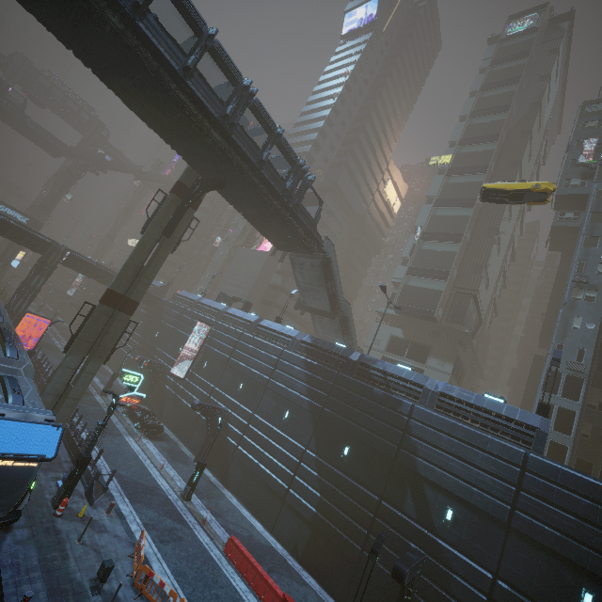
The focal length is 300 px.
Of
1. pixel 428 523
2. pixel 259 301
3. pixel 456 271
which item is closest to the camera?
pixel 428 523

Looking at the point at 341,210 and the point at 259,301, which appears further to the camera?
the point at 341,210

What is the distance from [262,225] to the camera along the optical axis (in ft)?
82.4

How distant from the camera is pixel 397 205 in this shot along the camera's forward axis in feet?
252

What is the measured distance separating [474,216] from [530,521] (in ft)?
125

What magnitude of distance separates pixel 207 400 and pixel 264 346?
796 cm

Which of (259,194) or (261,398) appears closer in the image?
(259,194)

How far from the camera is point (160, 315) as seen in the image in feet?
136

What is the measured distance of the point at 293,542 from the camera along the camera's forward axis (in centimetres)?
1978

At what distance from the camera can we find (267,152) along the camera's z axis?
19375 mm

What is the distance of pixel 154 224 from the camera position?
21.1 metres

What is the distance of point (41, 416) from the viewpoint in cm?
1184

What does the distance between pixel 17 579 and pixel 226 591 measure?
8.40 metres

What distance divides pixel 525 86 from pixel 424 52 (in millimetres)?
32637

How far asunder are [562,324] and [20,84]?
354 feet

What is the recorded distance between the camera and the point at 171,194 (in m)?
21.6

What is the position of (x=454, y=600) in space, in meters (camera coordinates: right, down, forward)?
(7.46, 14.53, 14.60)

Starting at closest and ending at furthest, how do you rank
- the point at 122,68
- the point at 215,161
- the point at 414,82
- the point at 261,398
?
the point at 122,68 < the point at 215,161 < the point at 261,398 < the point at 414,82

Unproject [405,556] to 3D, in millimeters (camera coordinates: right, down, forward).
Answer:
(5044, 12282, 14477)

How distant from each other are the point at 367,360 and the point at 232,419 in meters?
13.1

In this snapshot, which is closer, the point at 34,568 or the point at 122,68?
the point at 34,568

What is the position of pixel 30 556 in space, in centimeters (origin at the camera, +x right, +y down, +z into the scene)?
(-1037, 980, 1155)

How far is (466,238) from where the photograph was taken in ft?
135
